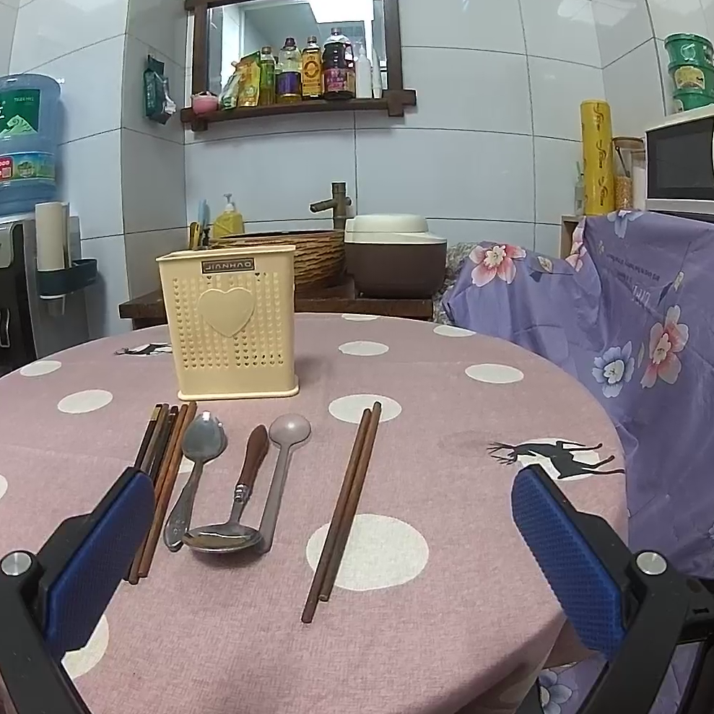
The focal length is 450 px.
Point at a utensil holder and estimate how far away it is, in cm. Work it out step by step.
Location: (229, 302)
Endpoints: (169, 326), (293, 320)
Span in pixels = sqrt((293 - 169)^2 + (326 - 320)^2) = 124 px
True span: about 13.0 cm
Distance from the camera = focal length * true span / span in pixels = 450 * 13.0 / 124 = 47.2 cm
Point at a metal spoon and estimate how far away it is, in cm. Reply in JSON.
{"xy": [205, 438], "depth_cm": 35.1}
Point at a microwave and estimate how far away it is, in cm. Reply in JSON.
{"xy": [690, 158], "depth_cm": 68.2}
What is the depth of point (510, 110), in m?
1.228
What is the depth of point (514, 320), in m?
0.895
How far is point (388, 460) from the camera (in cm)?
34.1
